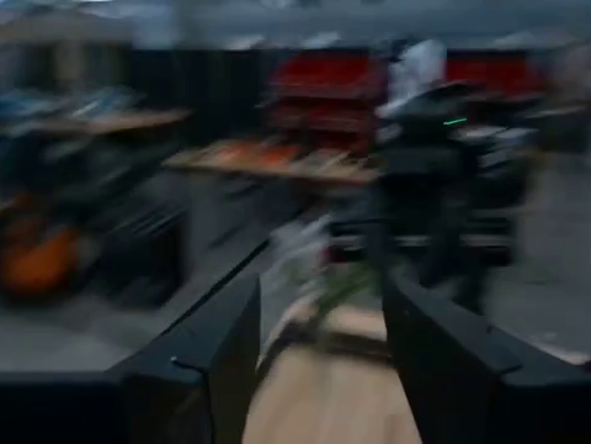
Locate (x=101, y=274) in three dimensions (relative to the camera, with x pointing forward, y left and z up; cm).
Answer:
(277.6, 136.5, -36.8)

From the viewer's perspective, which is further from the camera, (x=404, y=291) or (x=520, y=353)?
(x=404, y=291)

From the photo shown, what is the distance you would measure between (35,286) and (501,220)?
295.3cm

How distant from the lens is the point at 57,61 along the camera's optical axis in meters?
3.333

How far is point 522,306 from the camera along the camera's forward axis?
98.07 inches

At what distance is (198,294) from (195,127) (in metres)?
2.030

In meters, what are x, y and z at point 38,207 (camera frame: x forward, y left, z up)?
(2.647, 1.729, 0.095)

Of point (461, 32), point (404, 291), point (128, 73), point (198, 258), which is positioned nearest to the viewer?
point (404, 291)

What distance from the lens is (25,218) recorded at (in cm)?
254.6

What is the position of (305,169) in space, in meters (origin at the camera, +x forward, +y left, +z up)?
(2.736, -0.070, 0.357)

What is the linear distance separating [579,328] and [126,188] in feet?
10.811

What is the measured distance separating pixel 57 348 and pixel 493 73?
367.7cm

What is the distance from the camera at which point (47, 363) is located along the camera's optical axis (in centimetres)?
200.7

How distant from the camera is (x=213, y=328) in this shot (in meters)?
0.073

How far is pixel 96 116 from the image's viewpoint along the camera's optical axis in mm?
3235

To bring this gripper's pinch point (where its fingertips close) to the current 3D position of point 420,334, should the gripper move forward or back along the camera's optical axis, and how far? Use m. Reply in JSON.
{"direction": "back", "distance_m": 0.026}

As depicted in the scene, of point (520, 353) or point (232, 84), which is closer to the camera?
point (520, 353)

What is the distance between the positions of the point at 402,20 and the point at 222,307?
4.080 metres

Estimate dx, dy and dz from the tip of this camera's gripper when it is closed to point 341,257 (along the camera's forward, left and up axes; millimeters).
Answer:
(329, -41, -18)

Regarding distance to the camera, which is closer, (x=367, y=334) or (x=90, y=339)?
(x=367, y=334)

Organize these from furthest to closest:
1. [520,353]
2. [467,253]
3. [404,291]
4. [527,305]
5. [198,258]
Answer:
1. [198,258]
2. [527,305]
3. [467,253]
4. [404,291]
5. [520,353]

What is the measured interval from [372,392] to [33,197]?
275.1cm

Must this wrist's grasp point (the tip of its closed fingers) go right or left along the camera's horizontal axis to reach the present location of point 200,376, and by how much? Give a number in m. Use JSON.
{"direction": "left", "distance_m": 0.023}

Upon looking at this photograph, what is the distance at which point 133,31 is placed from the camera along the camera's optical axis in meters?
3.837

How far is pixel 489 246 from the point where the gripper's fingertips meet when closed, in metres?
0.306

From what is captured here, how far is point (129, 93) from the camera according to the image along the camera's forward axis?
156.05 inches

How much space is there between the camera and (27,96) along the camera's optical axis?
3.044m
